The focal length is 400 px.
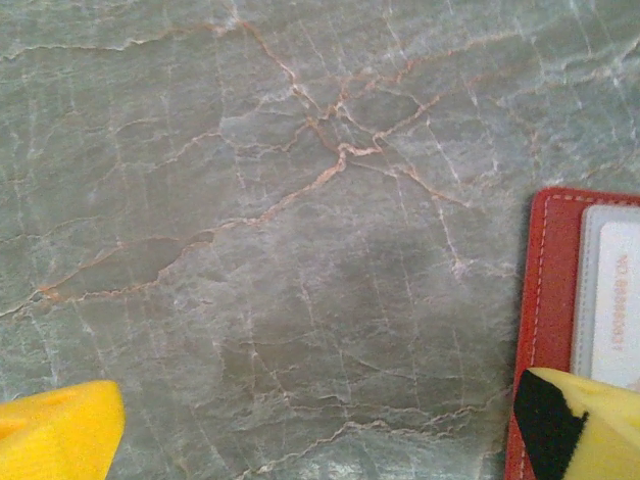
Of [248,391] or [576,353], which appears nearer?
[576,353]

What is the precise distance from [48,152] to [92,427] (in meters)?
0.120

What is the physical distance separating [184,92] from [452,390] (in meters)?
0.140

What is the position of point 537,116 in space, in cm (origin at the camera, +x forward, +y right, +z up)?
(13.0, 7.0, 4.0)

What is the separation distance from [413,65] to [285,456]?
138mm

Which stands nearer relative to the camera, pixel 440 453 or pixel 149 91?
pixel 440 453

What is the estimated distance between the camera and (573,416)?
2.91 inches

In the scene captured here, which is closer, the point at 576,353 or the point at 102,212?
the point at 576,353

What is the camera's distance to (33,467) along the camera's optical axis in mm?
66

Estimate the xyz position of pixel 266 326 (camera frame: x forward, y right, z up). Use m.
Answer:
(0.137, -0.018, -0.029)

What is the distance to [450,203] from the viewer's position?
13.1cm

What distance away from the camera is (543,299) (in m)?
0.119

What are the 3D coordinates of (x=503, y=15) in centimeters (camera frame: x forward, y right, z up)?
(13.4, 6.1, 7.5)

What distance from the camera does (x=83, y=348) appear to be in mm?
146

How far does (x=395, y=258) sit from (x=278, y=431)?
0.070 m

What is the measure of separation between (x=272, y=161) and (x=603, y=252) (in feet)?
0.349

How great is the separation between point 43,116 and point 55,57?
0.025 m

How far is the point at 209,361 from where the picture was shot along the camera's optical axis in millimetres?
139

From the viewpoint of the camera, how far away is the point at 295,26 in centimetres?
14.5

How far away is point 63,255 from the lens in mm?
151

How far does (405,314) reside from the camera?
130mm
